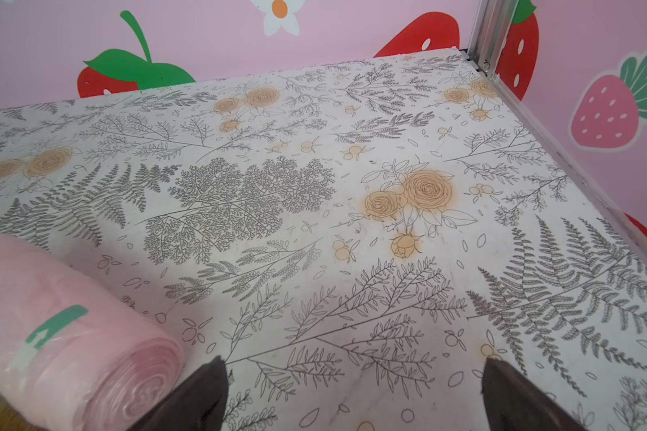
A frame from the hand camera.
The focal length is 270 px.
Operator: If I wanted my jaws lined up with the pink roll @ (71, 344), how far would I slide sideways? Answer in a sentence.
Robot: I need to move sideways to line up with the pink roll @ (71, 344), and the move is 0.128 m left.
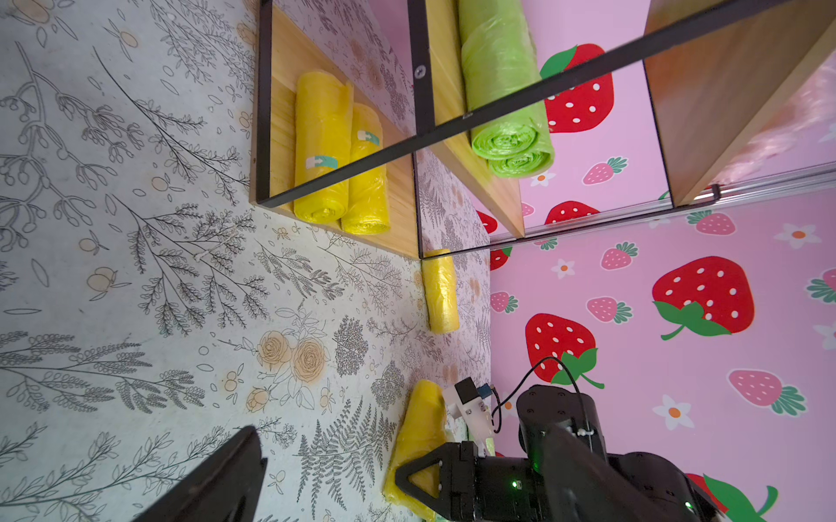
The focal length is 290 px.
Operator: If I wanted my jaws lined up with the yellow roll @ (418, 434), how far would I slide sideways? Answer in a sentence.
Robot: I need to move sideways to line up with the yellow roll @ (418, 434), and the move is 0.013 m right.
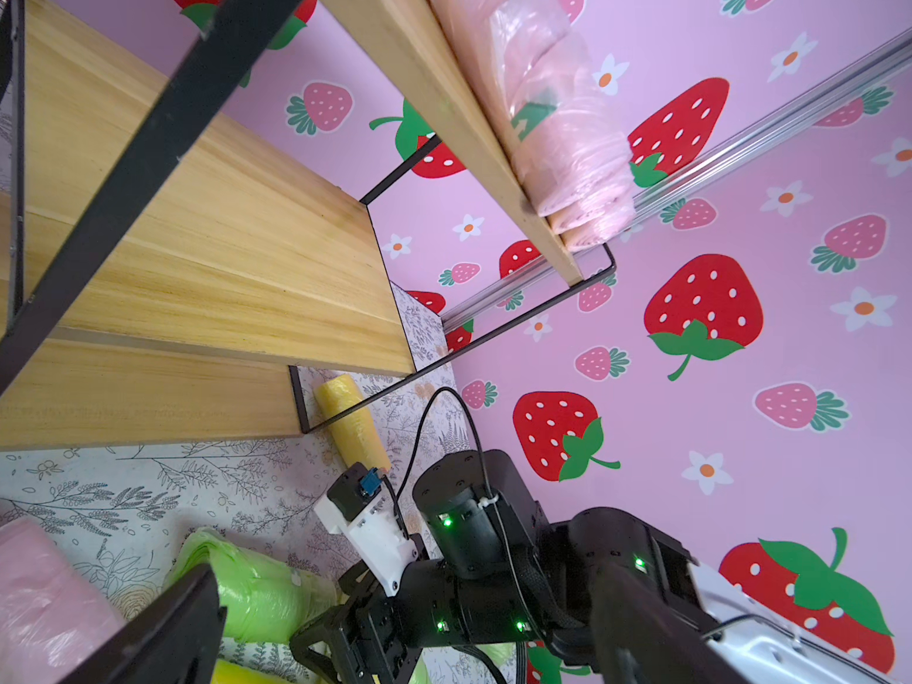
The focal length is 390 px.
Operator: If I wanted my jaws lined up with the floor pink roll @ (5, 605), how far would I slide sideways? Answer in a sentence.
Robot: I need to move sideways to line up with the floor pink roll @ (5, 605), and the move is 0.242 m left.
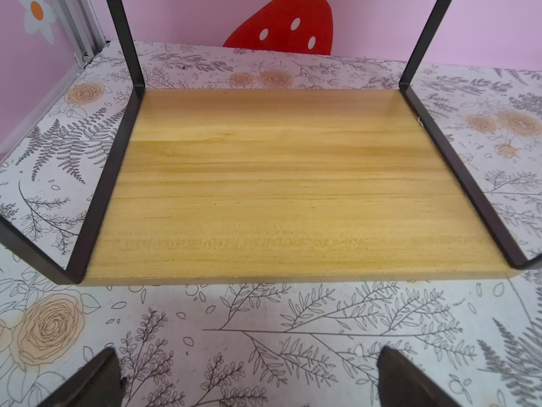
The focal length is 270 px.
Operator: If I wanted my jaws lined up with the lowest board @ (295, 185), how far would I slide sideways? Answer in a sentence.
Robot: I need to move sideways to line up with the lowest board @ (295, 185), and the move is 0.033 m right.
